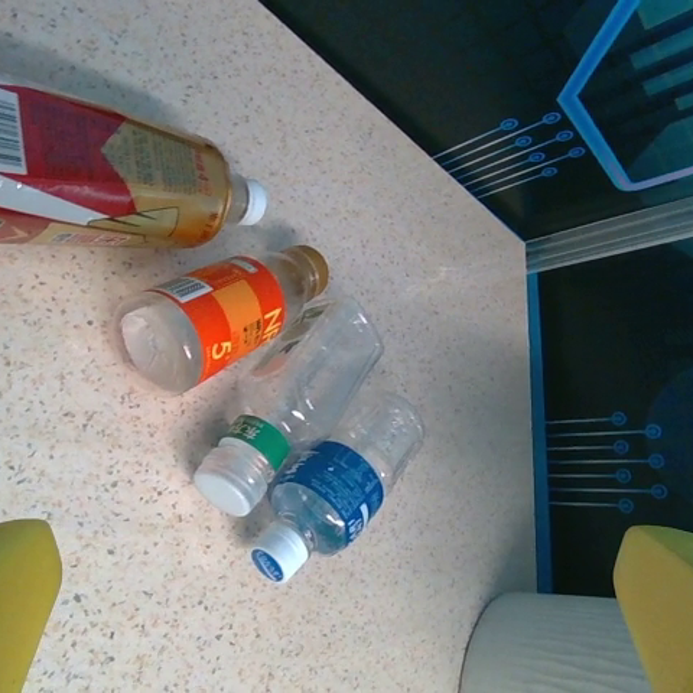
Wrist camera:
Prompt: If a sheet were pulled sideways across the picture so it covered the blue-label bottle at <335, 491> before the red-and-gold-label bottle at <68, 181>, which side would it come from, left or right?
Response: Right

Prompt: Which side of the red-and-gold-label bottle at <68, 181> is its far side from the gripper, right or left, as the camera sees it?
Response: Left

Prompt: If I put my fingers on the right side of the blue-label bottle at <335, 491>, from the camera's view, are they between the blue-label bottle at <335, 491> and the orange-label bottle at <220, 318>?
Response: No

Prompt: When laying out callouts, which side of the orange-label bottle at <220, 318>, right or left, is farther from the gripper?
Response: Left

